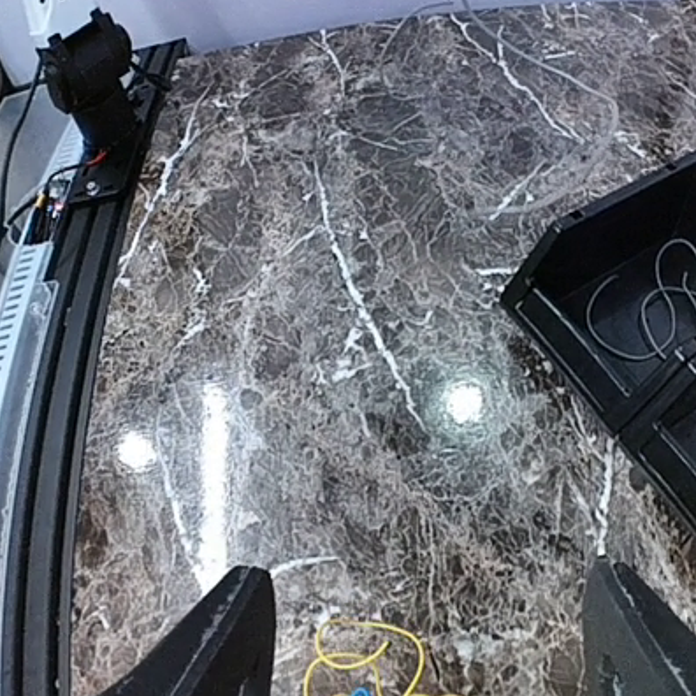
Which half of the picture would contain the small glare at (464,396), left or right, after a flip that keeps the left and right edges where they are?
right
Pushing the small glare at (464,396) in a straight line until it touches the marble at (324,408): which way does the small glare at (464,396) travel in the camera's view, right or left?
left
